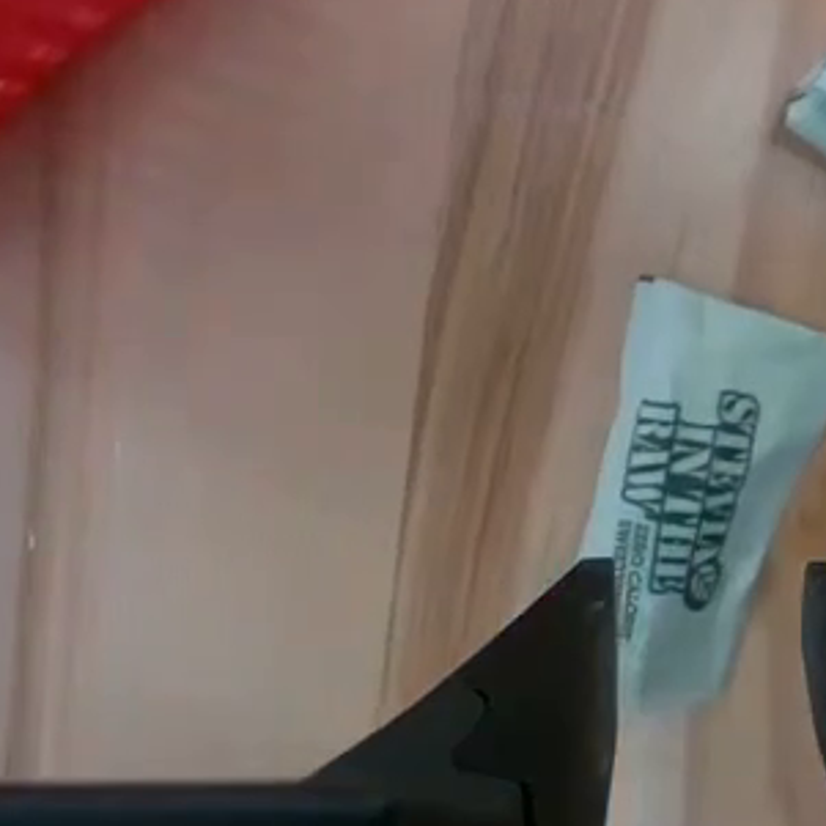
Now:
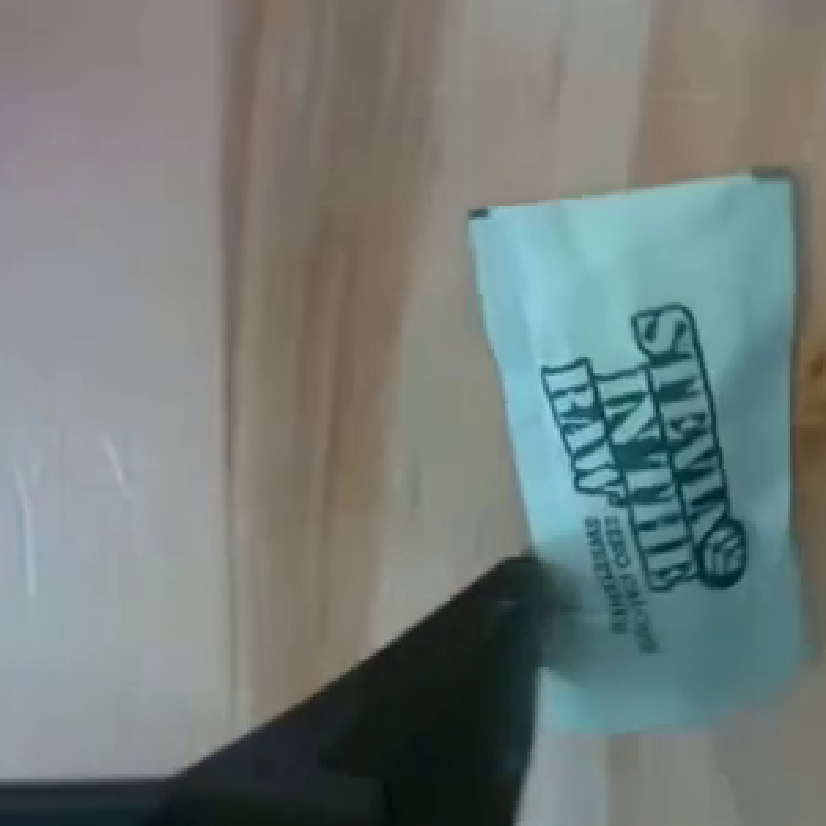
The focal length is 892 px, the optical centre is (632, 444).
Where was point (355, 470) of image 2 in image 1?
[502, 530]
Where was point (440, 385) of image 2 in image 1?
[576, 465]
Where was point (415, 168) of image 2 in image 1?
[574, 307]
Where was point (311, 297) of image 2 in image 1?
[485, 397]
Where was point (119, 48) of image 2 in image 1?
[368, 216]
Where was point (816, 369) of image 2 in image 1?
out of view
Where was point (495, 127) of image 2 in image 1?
[634, 281]
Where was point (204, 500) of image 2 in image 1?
[378, 552]
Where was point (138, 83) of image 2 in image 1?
[378, 240]
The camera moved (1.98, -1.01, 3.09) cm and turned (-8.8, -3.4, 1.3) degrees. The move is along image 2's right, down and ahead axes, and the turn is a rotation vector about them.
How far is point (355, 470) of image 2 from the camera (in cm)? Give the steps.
Same point in image 1: (502, 530)
Lens distortion: small
With the camera's turn undone = (502, 530) rotated by (8.8, 3.4, -1.3) degrees = (556, 395)
Shift in x = 556 − 355 = 201 px
Pixels from centre = 556 − 632 = -76 px
Depth = (focal length × move right − pixels from centre × move ahead) ÷ shift = (892 × 1.98 − (-76) × 3.09) ÷ 201 = (1766.16 − (-234.84)) ÷ 201 = 2001 ÷ 201 = 10.0 cm
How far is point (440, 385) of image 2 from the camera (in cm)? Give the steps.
Same point in image 1: (576, 465)
Lens distortion: small
With the camera's turn undone = (576, 465) rotated by (8.8, 3.4, -1.3) degrees = (628, 328)
Shift in x = 628 − 440 = 188 px
Pixels from centre = 628 − 632 = -4 px
Depth = (focal length × move right − pixels from centre × move ahead) ÷ shift = (892 × 1.98 − (-4) × 3.09) ÷ 188 = (1766.16 − (-12.36)) ÷ 188 = 1778.52 ÷ 188 = 9.5 cm
